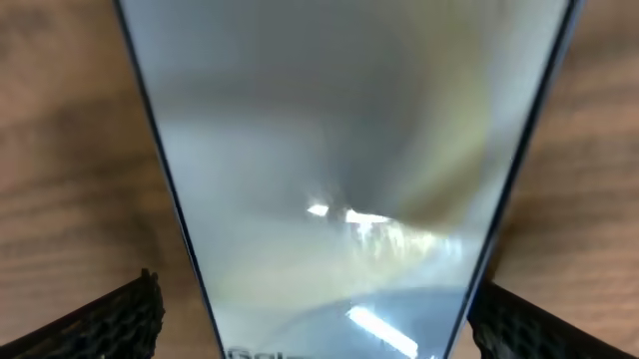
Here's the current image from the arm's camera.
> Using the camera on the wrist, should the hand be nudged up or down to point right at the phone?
Up.
